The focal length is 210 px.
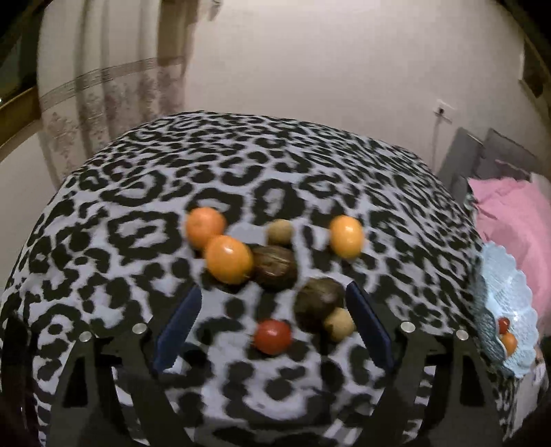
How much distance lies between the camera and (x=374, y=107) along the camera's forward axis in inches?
36.78

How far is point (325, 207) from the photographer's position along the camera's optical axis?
10.13 inches

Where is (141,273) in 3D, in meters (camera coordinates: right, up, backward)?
(-0.122, -0.043, -0.166)

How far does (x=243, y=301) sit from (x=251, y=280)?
0.070ft

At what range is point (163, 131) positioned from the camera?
1.156 feet

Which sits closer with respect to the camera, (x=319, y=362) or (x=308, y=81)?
(x=319, y=362)

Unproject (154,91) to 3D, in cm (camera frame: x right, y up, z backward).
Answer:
(-49.5, 56.5, -64.7)

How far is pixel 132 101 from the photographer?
2.040 feet

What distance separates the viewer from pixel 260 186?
0.263m

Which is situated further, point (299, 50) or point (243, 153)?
point (299, 50)

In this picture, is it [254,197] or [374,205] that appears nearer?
[254,197]

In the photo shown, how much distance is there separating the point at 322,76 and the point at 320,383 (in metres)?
1.183

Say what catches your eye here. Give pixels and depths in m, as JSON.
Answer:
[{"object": "brown fruit", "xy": [318, 304], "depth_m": 0.146}]

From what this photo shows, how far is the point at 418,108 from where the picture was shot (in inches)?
34.24

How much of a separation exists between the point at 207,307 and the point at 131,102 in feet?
2.989

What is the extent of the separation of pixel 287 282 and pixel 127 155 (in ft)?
1.046

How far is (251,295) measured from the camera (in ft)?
0.566

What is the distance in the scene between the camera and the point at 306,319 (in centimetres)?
15.2
